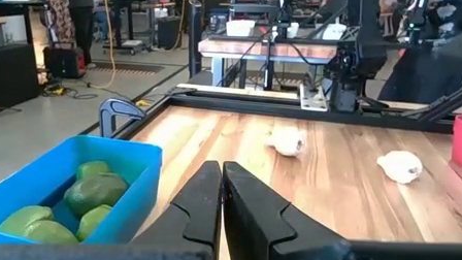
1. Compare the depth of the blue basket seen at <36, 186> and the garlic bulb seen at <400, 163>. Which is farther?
The garlic bulb
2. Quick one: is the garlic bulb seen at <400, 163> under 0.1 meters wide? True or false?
True
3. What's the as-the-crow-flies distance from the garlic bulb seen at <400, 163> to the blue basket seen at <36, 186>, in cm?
45.2 centimeters
